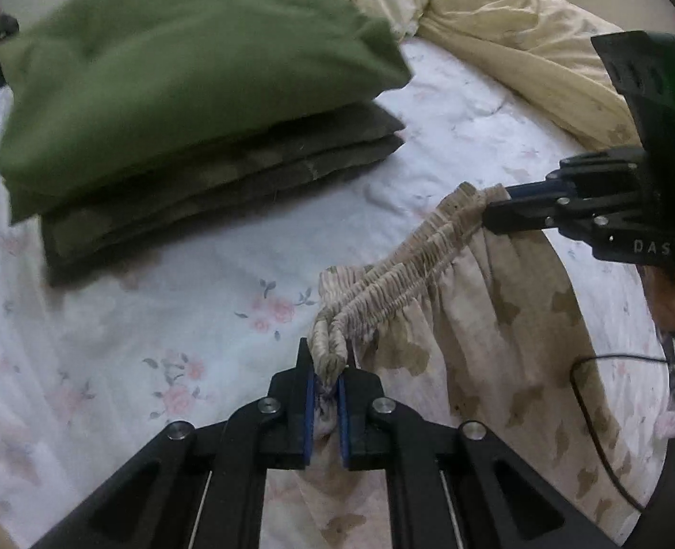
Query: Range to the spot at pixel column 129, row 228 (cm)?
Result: About 15 cm.
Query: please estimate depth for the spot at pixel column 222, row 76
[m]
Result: About 0.12 m.
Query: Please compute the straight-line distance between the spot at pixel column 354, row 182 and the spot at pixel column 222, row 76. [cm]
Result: Estimated: 16 cm.
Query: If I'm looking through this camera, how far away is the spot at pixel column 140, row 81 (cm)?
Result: 9 cm from the camera.
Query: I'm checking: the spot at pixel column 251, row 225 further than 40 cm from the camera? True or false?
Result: false
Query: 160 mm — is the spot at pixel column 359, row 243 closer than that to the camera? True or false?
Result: false
